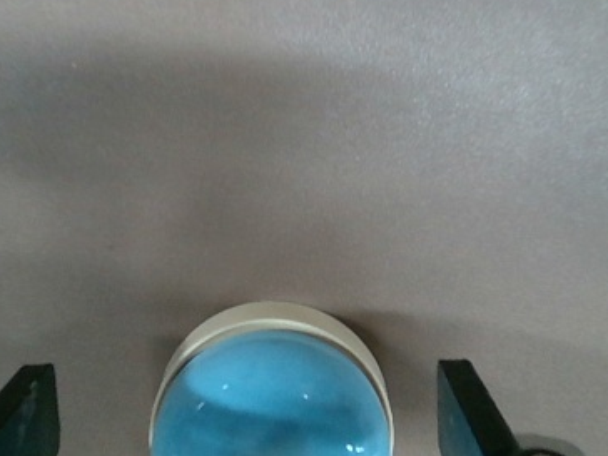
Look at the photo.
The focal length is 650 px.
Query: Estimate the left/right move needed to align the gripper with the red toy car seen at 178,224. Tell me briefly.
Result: I don't see a red toy car.
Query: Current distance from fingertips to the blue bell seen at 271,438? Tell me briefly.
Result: I'd put it at 25 millimetres.
